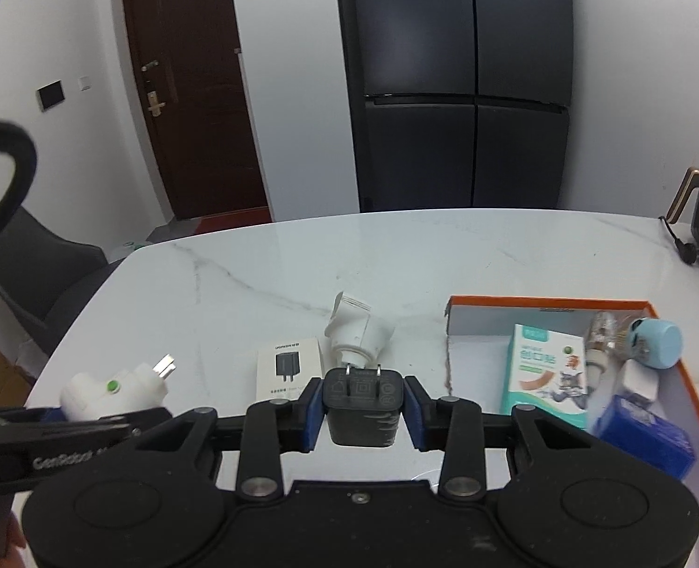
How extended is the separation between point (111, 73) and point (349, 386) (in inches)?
97.38

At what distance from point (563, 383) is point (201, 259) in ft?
1.665

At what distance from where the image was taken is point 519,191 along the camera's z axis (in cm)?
128.4

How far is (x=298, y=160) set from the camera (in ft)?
4.024

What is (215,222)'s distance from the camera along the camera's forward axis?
222.5 centimetres

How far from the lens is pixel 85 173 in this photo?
4.800 feet

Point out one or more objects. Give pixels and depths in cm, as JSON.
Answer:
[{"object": "orange tray", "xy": [546, 302], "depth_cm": 29.6}, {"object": "black charger", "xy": [362, 407], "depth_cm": 11.8}, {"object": "marble table", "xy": [275, 274], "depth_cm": 45.9}]

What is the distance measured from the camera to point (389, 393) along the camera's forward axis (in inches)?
4.81

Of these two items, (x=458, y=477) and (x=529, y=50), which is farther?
(x=529, y=50)

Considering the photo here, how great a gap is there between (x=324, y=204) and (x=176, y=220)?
1.544 metres

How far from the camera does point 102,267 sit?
1.123 meters

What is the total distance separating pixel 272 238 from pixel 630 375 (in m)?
0.504

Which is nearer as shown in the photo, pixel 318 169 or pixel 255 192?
pixel 318 169

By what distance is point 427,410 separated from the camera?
10.1 cm

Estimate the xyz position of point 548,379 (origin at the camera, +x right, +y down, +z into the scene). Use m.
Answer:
(0.160, 0.076, 0.242)

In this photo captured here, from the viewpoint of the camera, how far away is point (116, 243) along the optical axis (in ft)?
5.821

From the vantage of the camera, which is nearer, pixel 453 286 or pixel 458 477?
pixel 458 477

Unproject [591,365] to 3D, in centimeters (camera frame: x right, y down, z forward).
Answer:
(21.8, 7.0, 25.4)
